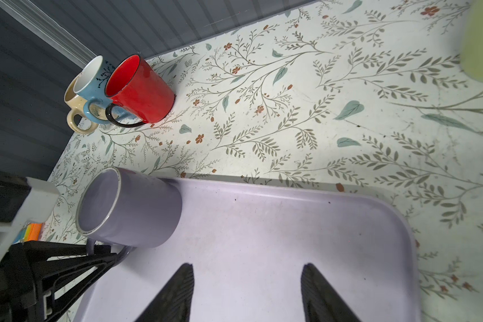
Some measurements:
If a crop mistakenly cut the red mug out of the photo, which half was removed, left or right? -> left
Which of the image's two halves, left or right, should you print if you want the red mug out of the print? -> right
